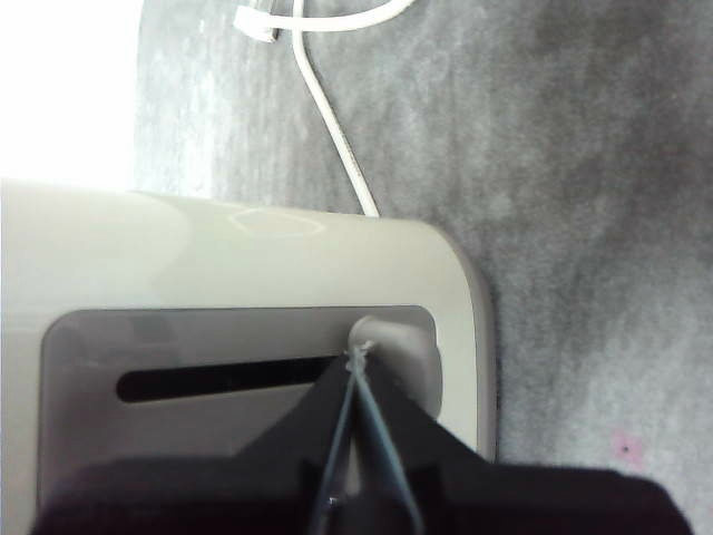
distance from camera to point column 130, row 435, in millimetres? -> 123 millimetres.
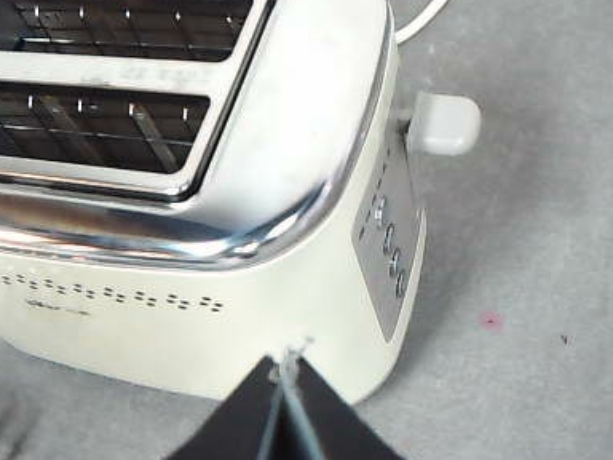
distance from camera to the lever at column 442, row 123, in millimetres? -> 308 millimetres.
